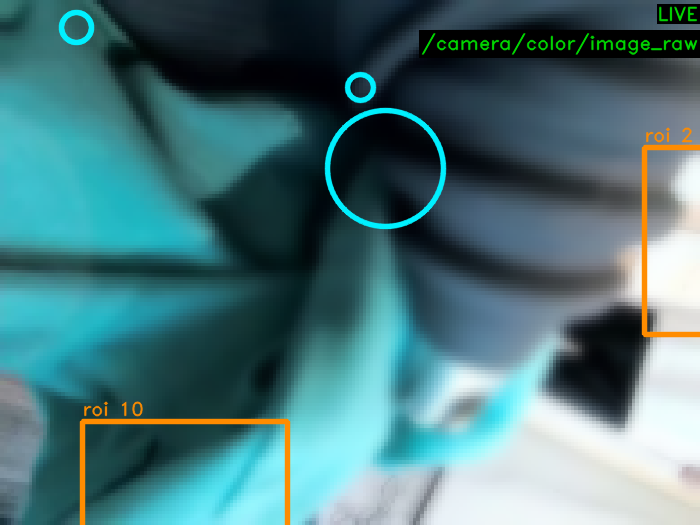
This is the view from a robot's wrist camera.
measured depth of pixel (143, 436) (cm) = 10
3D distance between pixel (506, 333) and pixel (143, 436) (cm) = 11
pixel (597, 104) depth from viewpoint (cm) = 6
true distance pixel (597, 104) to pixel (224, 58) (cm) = 9
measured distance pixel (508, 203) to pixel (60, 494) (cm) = 14
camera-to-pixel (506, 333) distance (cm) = 8
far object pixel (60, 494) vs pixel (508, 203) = pixel (60, 494)
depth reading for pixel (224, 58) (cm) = 9
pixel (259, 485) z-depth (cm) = 8
